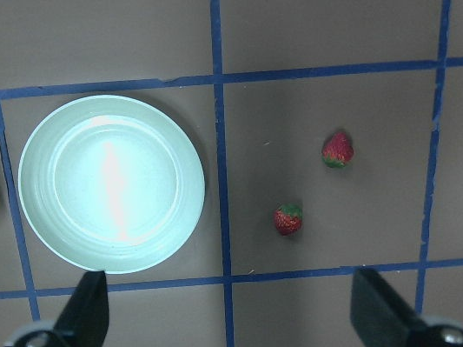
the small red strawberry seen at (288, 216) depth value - 18 inches
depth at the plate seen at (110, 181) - 18 inches
